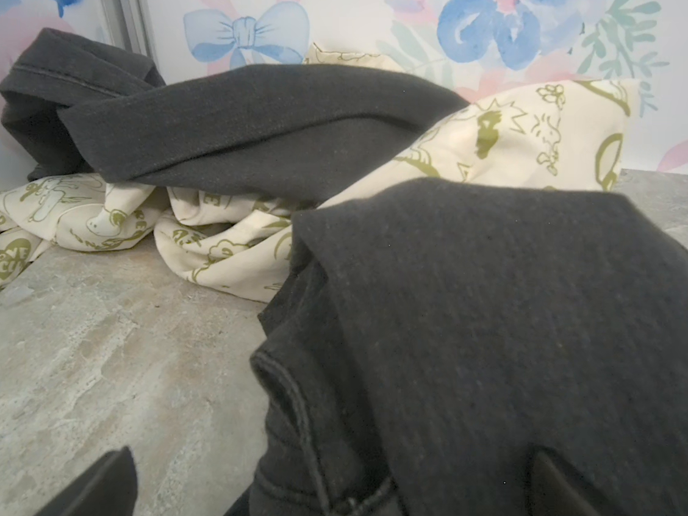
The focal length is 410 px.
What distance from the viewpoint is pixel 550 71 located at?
420 mm

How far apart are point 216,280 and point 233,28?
325 mm

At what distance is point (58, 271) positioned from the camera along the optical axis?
0.937 ft

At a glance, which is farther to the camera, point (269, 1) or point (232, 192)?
point (269, 1)

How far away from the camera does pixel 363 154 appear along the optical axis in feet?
0.661

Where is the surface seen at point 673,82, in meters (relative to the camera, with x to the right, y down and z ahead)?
(0.330, -0.166, 0.412)

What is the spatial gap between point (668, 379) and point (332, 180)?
0.468 feet

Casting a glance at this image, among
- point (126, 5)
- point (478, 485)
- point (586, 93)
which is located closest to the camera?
point (478, 485)

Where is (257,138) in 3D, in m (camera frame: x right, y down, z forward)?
(-0.044, -0.056, 0.199)

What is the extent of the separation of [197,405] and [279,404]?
5.05 inches

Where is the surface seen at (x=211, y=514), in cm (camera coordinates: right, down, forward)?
(-5.7, 10.2, 18.0)

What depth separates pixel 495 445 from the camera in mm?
93

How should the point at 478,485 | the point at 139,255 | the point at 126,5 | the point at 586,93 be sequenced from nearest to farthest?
the point at 478,485 < the point at 586,93 < the point at 139,255 < the point at 126,5

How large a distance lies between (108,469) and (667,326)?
12.3cm

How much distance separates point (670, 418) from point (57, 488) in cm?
22.8

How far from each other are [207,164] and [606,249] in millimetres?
174

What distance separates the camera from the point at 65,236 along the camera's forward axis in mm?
267

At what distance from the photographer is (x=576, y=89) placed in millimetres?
191

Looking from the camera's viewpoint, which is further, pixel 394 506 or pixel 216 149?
pixel 216 149

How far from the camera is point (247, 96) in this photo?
0.641 feet

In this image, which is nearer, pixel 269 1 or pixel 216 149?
pixel 216 149

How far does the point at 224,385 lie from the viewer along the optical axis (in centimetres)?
22.5

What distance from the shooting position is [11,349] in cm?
23.7
